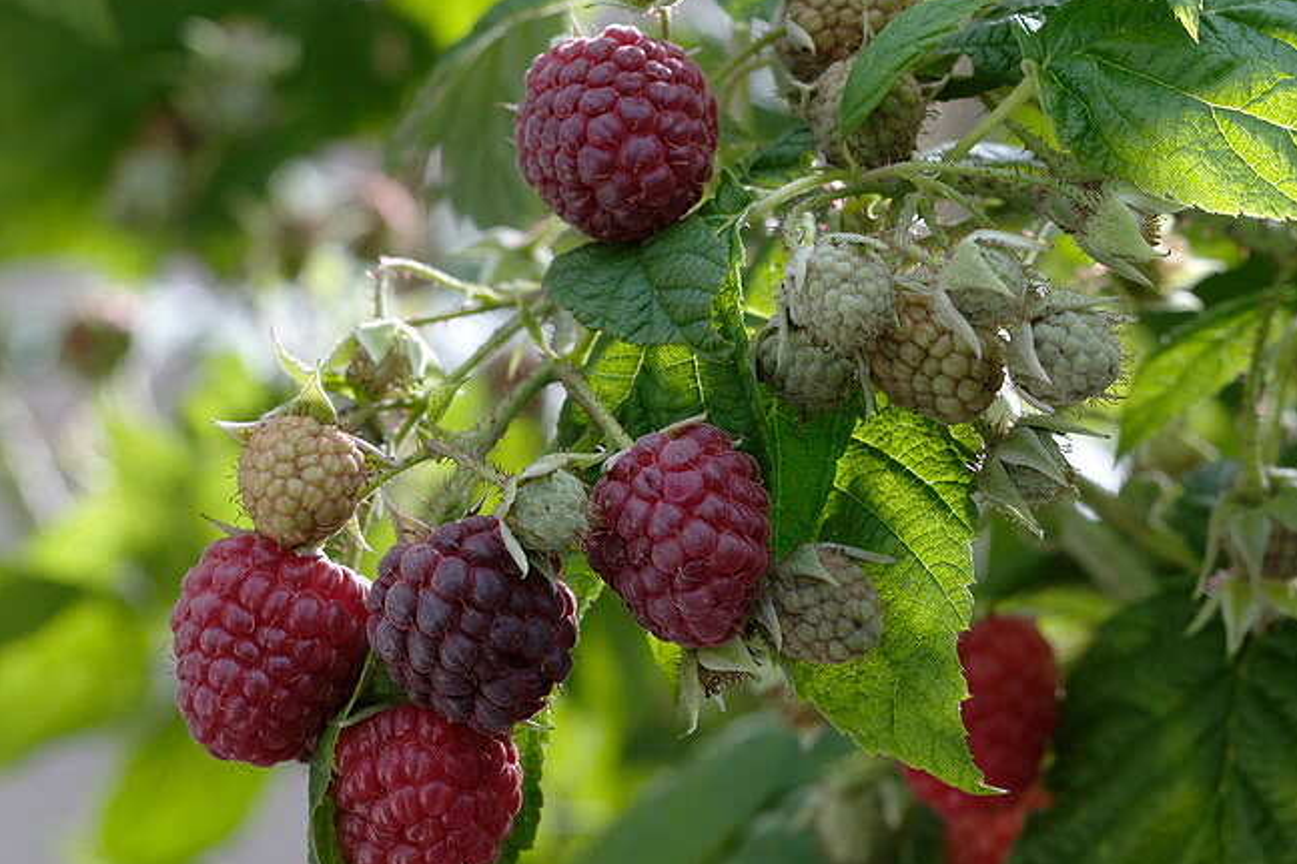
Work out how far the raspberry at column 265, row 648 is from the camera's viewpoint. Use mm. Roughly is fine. approximately 336 mm
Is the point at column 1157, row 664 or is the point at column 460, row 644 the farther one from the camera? the point at column 1157, row 664
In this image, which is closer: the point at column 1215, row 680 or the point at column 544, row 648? the point at column 544, row 648
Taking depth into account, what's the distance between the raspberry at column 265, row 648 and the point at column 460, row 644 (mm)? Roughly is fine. approximately 25 mm
